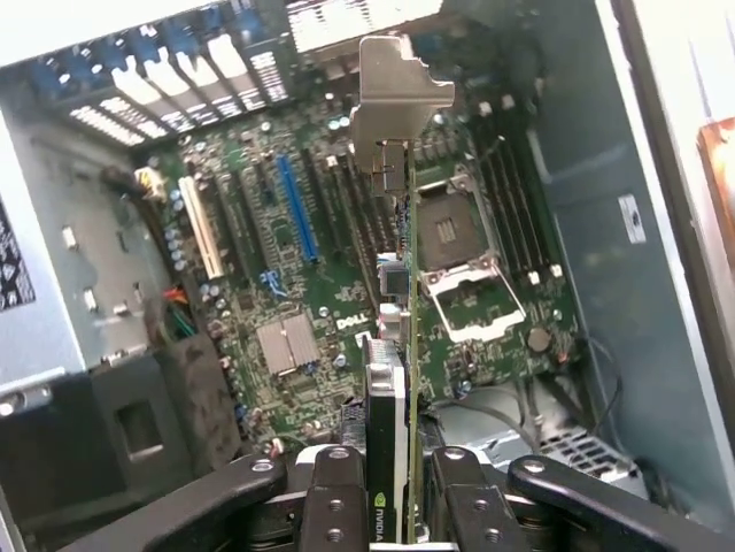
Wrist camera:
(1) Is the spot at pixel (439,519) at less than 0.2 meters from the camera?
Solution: Yes.
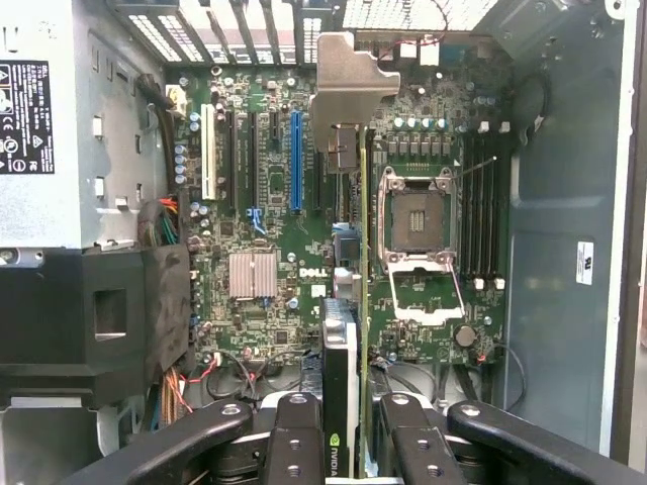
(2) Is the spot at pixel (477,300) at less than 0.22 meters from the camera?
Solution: No.
